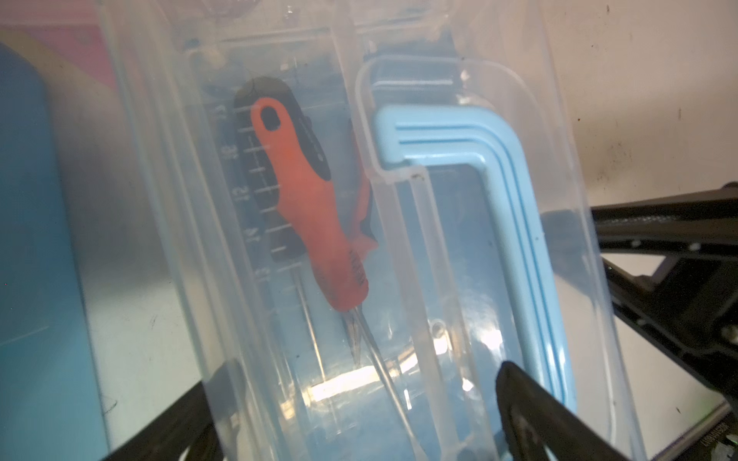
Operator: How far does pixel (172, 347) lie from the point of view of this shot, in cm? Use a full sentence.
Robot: From where the picture was taken, pixel (172, 347) is about 16.8 cm away.
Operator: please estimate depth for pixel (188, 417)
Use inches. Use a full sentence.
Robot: In camera coordinates, pixel (188, 417) has a depth of 2.7 in.
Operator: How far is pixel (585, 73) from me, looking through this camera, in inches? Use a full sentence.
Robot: From where the picture was taken, pixel (585, 73) is about 10.4 in away.
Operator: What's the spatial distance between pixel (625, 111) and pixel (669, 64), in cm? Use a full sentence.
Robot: The segment joining pixel (625, 111) and pixel (669, 64) has a length of 9.3 cm.
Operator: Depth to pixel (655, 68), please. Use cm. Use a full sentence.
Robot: Relative to the camera, pixel (655, 68) sits at a depth of 28.9 cm.
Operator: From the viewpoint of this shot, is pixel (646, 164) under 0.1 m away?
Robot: no
